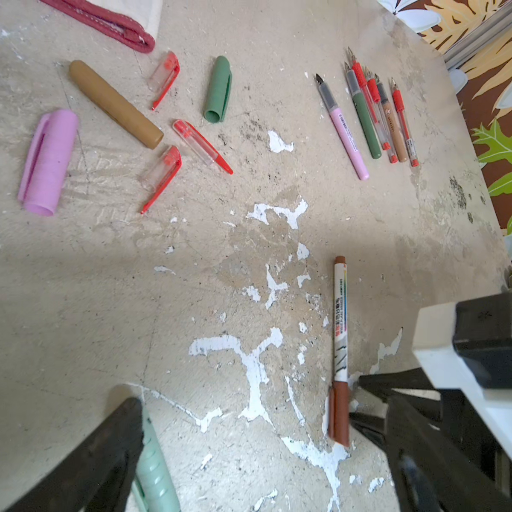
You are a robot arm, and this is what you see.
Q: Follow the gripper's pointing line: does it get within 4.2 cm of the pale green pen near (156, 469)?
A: No.
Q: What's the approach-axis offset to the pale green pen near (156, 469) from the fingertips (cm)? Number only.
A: 1.9
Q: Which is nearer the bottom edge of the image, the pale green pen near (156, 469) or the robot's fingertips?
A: The pale green pen near (156, 469).
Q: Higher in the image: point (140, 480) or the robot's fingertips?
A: The robot's fingertips.
